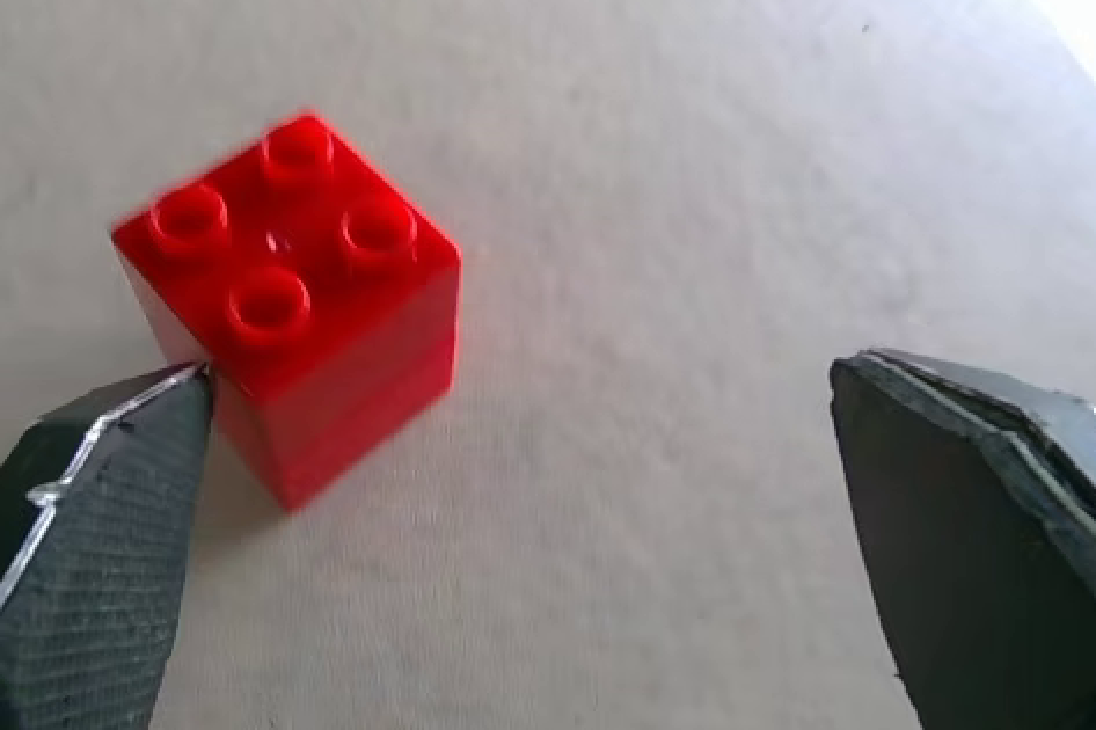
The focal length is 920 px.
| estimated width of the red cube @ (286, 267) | 2.9 cm |
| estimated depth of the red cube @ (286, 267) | 10.8 cm |
